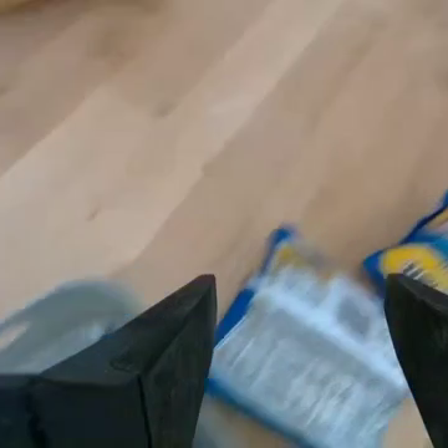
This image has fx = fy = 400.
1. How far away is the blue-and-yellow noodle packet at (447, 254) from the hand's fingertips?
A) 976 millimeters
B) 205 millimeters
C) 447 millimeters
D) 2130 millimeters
B) 205 millimeters
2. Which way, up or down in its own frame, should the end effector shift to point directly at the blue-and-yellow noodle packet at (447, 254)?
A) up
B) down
B) down
